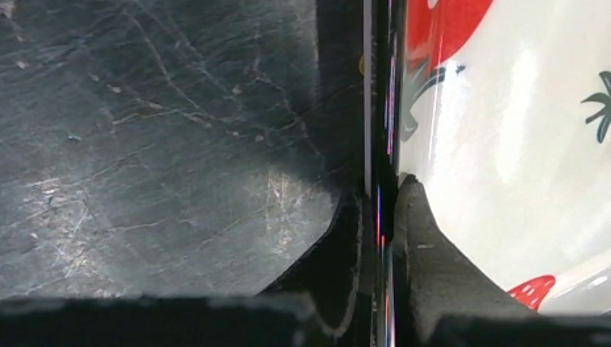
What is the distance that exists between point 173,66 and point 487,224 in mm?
126

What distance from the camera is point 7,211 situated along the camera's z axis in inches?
4.58

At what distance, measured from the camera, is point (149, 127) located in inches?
4.52

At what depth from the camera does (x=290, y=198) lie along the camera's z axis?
0.476 ft

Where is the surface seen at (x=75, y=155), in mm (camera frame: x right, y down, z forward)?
(-42, -4, 113)

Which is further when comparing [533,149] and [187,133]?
[533,149]

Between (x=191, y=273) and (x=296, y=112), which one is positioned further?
(x=191, y=273)

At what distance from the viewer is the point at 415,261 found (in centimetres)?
9.2

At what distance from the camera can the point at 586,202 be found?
21.4cm

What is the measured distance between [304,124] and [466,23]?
44 mm

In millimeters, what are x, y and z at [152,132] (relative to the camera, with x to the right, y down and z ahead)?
(-29, -8, 116)

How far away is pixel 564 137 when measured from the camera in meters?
0.175

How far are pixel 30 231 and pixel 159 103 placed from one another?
0.037 meters

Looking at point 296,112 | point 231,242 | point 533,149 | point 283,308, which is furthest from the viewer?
point 533,149

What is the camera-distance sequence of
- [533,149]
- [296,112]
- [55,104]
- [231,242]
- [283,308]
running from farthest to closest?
1. [533,149]
2. [231,242]
3. [296,112]
4. [55,104]
5. [283,308]

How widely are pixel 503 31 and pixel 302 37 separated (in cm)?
5.2

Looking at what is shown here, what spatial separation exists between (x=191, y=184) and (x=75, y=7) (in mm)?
47

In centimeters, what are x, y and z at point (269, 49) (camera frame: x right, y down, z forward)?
(-0.7, -2.4, 11.2)

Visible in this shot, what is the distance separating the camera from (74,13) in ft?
0.309

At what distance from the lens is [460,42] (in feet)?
0.418

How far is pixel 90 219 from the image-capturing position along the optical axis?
12.6 centimetres

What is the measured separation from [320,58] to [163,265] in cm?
6.4

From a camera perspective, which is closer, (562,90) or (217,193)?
(217,193)
